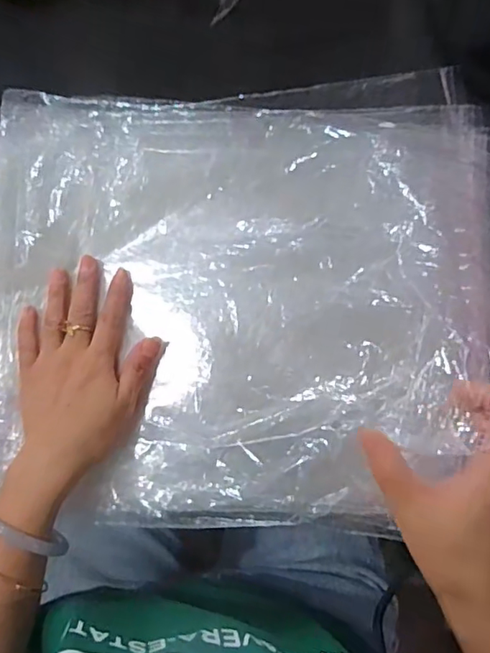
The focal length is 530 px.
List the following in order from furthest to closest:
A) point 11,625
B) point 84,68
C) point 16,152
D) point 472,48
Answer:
point 84,68 → point 472,48 → point 16,152 → point 11,625

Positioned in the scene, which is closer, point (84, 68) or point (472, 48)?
point (472, 48)

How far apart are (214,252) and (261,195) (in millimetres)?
58

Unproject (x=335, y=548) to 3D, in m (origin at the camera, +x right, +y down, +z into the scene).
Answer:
(0.095, 0.237, 0.562)

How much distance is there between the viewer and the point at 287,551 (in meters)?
0.559

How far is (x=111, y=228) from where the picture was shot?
42.9 centimetres

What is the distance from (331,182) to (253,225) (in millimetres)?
68

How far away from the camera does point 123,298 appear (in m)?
0.415

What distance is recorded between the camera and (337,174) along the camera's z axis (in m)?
0.413

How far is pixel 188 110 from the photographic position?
42.4cm

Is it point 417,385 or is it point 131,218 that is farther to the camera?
point 131,218

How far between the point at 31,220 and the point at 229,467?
0.243 m

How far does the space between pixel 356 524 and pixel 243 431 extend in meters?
0.103

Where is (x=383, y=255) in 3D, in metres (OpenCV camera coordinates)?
(0.104, -0.053, 0.408)

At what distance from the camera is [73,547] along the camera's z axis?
1.841 ft

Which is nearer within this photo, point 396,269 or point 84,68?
point 396,269

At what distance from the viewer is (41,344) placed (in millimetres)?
398

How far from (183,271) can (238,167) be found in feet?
0.304

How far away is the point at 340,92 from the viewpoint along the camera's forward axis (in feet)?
1.460

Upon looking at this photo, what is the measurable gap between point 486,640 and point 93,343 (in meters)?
0.313

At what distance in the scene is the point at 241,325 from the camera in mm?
408

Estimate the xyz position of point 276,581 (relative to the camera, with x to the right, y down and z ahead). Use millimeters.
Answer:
(31, 262, 537)

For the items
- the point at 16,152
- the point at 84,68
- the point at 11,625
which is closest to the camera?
the point at 11,625
